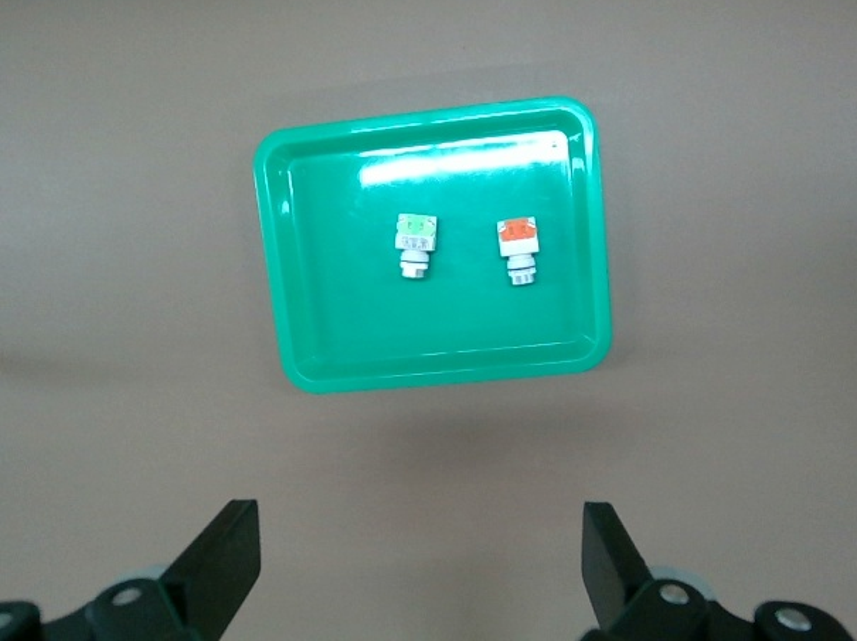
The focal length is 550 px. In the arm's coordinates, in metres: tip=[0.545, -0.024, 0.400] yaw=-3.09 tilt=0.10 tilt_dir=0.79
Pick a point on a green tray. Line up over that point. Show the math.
Green tray: at (360, 326)
Going straight down, the gripper lands at: (477, 306)
Gap right in the picture ≈ -0.123 m
Gap up in the picture ≈ -0.020 m
Picture right, in the arm's axes = (cos(yaw), sin(yaw)) = (cos(-3.09), sin(-3.09)) = (-0.999, -0.052)
Picture up, in the arm's axes = (-sin(yaw), cos(yaw)) = (0.052, -0.999)
Move = gap right × picture right + gap up × picture up = -0.123 × (-0.999, -0.052) + (-0.020) × (0.052, -0.999) = (0.122, 0.026) m
Target = tip + move = (0.545, -0.024) + (0.122, 0.026) = (0.667, 0.002) m
Length of the move = √(0.122² + 0.026²) = 0.125 m
Lined up before the move (within 0.02 m)? 0.125 ≥ 0.02, so no
